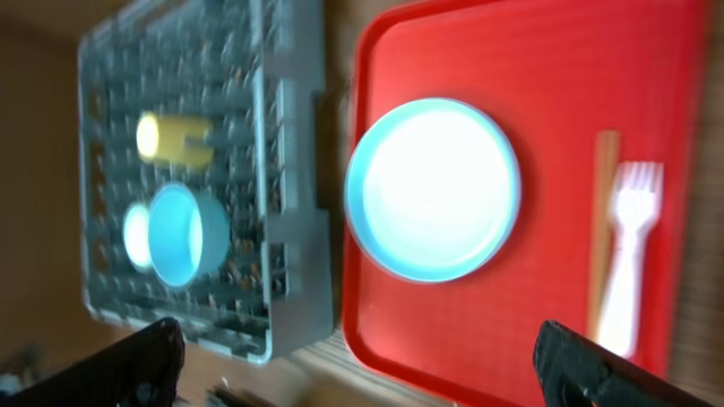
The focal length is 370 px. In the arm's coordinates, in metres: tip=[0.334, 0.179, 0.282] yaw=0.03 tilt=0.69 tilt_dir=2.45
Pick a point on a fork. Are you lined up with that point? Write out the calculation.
Fork: pixel (628, 260)
Spot straight below the gripper: (524, 243)
Error right in the picture ≈ 0.079 m
Error up in the picture ≈ -0.008 m
Picture right, in the arm's axes = (cos(yaw), sin(yaw)) = (cos(0.03), sin(0.03)) = (1.000, 0.030)
Picture up, in the arm's axes = (-sin(yaw), cos(yaw)) = (-0.030, 1.000)
Move = error right × picture right + error up × picture up = 0.079 × (1.000, 0.030) + (-0.008) × (-0.030, 1.000) = (0.079, -0.006) m
Target = tip + move = (0.334, 0.179) + (0.079, -0.006) = (0.413, 0.173) m
Length of the move = √(0.079² + (-0.006)²) = 0.079 m
Lined up (within 0.02 m)? 0.079 ≥ 0.02, so no
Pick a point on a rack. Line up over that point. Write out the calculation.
Rack: pixel (295, 170)
Spot straight below the gripper: (524, 243)
Error right in the picture ≈ -0.244 m
Error up in the picture ≈ 0.075 m
Picture right, in the arm's axes = (cos(yaw), sin(yaw)) = (cos(0.03), sin(0.03)) = (1.000, 0.030)
Picture up, in the arm's axes = (-sin(yaw), cos(yaw)) = (-0.030, 1.000)
Move = error right × picture right + error up × picture up = -0.244 × (1.000, 0.030) + 0.075 × (-0.030, 1.000) = (-0.246, 0.068) m
Target = tip + move = (0.334, 0.179) + (-0.246, 0.068) = (0.088, 0.247) m
Length of the move = √((-0.246)² + 0.068²) = 0.255 m
Lined up already (within 0.02 m)? 0.255 ≥ 0.02, so no
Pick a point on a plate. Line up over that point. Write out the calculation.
Plate: pixel (433, 185)
Spot straight below the gripper: (524, 243)
Error right in the picture ≈ -0.090 m
Error up in the picture ≈ 0.056 m
Picture right, in the arm's axes = (cos(yaw), sin(yaw)) = (cos(0.03), sin(0.03)) = (1.000, 0.030)
Picture up, in the arm's axes = (-sin(yaw), cos(yaw)) = (-0.030, 1.000)
Move = error right × picture right + error up × picture up = -0.090 × (1.000, 0.030) + 0.056 × (-0.030, 1.000) = (-0.092, 0.053) m
Target = tip + move = (0.334, 0.179) + (-0.092, 0.053) = (0.242, 0.232) m
Length of the move = √((-0.092)² + 0.053²) = 0.106 m
Lined up already (within 0.02 m)? 0.106 ≥ 0.02, so no
